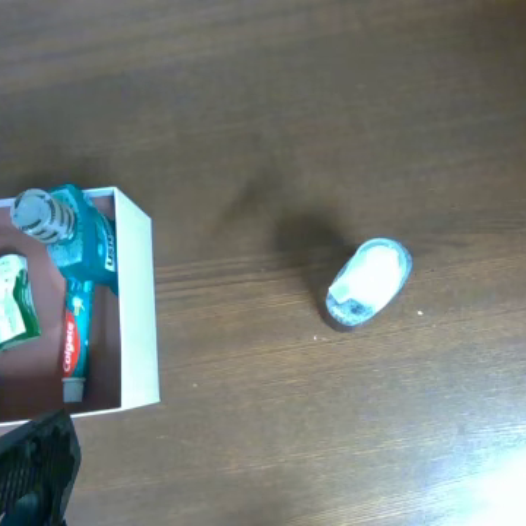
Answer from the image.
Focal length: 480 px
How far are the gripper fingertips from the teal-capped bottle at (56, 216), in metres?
about 0.293 m
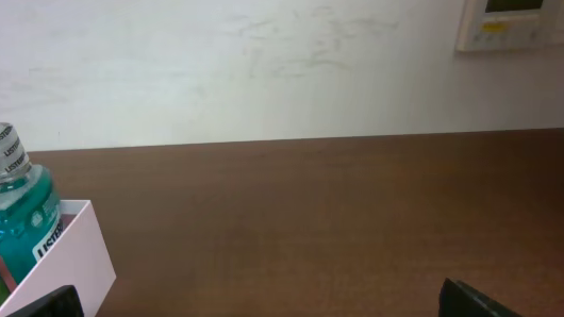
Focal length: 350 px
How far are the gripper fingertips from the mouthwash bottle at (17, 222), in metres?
about 0.199 m
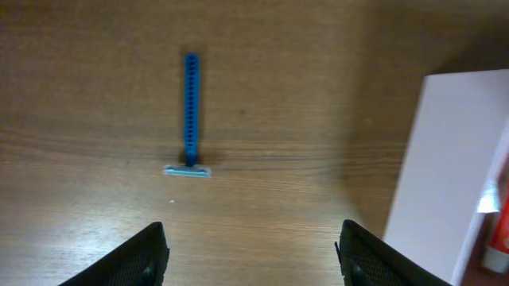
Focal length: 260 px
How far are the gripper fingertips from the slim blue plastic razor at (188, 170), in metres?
about 0.174 m
